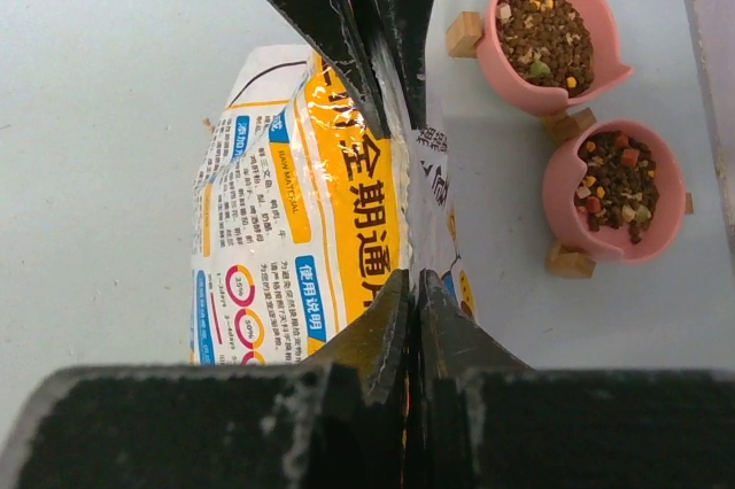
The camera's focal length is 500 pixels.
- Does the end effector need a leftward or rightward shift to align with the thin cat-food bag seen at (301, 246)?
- left
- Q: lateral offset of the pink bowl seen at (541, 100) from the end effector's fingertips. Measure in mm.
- right: 105 mm
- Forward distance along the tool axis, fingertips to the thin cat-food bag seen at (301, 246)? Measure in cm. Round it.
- approximately 3 cm
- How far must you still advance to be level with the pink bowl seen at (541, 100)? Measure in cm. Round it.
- approximately 26 cm
